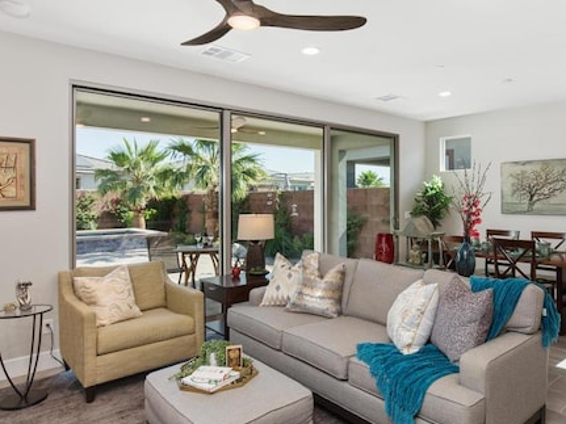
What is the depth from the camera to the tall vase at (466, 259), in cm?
340.2
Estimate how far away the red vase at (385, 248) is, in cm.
404.9
